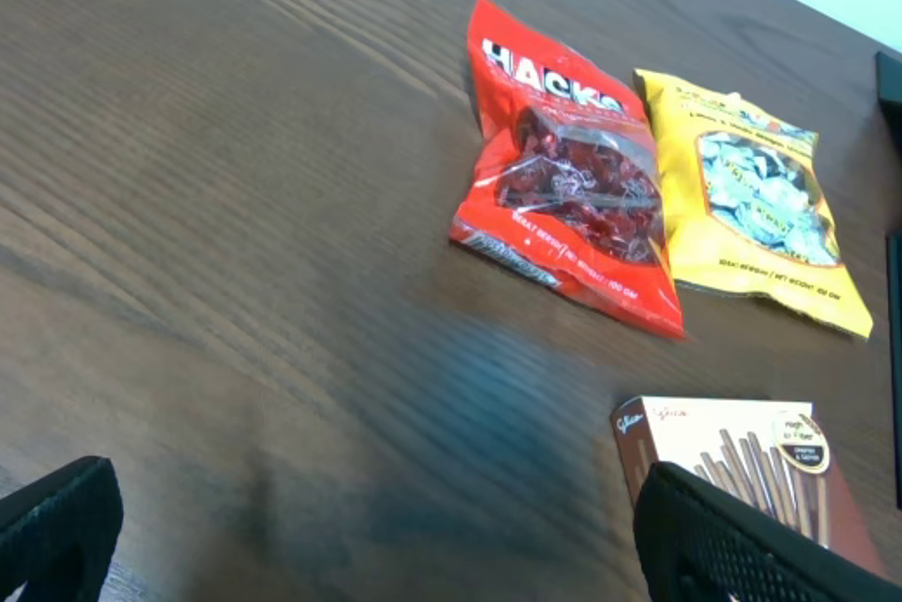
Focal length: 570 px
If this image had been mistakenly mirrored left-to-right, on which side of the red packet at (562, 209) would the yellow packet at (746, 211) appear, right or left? Left.
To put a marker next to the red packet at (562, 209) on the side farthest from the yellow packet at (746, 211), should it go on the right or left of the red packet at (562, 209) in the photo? Left.
